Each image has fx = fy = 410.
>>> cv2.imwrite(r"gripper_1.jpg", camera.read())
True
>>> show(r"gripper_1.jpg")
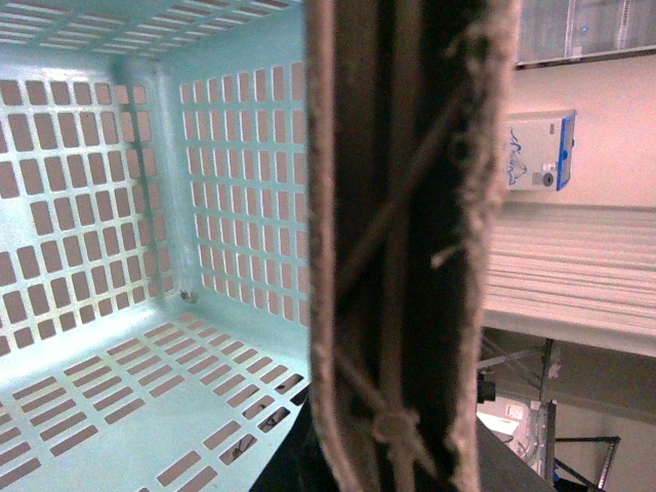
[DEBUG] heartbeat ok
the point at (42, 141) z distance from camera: 0.263 m
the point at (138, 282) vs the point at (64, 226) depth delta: 0.052 m
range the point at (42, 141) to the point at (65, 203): 0.042 m
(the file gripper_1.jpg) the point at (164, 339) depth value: 0.324 m
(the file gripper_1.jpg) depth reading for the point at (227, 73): 0.271 m
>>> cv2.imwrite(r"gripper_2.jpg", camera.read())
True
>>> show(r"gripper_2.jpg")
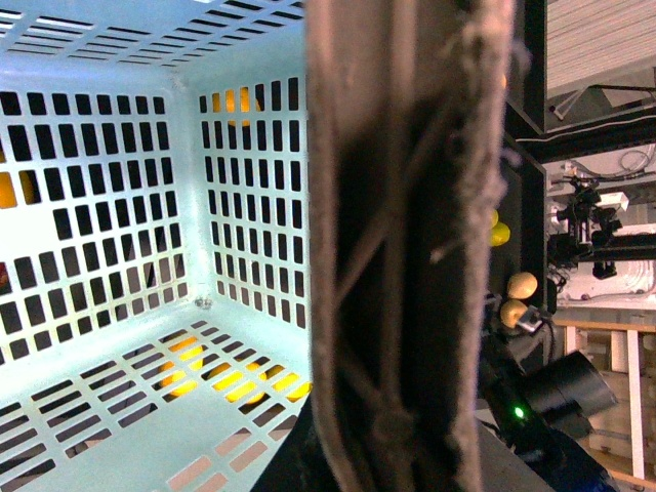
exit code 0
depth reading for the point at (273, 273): 0.316 m
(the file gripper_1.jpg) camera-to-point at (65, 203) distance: 0.282 m
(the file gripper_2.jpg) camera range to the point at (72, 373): 0.292 m
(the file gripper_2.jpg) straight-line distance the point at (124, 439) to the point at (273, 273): 0.144 m
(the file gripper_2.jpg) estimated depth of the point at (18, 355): 0.275 m
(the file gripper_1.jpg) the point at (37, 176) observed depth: 0.266 m
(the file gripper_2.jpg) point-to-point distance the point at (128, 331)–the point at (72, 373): 0.048 m
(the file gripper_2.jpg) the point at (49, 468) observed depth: 0.235 m
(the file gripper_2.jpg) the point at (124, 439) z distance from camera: 0.244 m
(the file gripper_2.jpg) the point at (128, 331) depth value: 0.324 m
